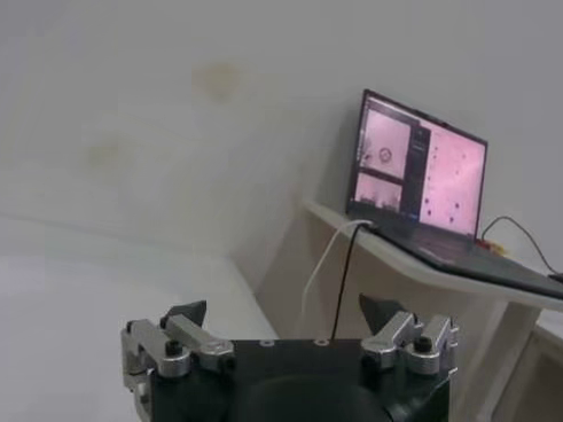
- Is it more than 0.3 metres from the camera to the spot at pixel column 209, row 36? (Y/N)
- Y
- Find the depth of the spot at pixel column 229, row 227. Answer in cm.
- About 75.3 centimetres
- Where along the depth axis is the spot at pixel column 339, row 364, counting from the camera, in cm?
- About 15.3 centimetres
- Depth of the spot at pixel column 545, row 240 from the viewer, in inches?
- About 41.9 inches
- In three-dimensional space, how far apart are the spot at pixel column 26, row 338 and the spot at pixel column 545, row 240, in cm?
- About 121.2 centimetres
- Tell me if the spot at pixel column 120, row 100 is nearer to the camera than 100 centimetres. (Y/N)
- Y
